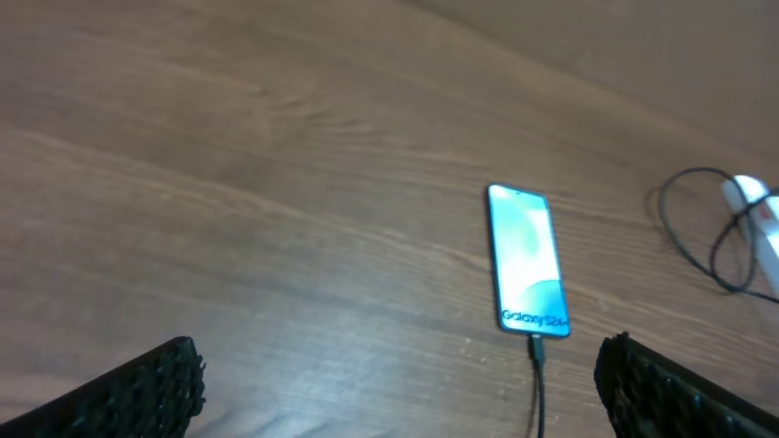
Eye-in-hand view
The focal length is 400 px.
Is the phone at pixel (x=528, y=279) leftward or rightward of the gripper? Answer: Right.
Still short of the phone at pixel (x=528, y=279) after the jaws advance 200 millimeters straight ahead? (yes/no) Answer: Yes.
